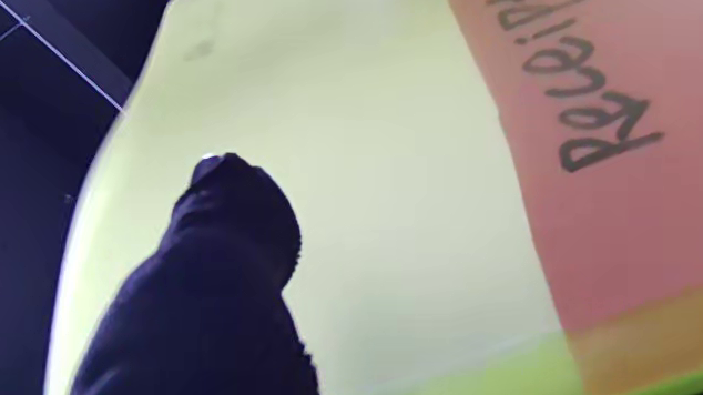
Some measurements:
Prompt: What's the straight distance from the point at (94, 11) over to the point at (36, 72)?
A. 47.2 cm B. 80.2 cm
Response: A

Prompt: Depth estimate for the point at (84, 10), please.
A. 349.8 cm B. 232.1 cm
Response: A

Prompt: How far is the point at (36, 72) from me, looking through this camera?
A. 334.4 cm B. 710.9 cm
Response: A

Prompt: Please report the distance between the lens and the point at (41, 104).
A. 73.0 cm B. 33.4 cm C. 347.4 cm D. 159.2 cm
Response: C

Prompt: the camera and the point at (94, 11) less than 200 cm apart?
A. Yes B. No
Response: B

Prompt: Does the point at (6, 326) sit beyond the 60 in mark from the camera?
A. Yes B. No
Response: A

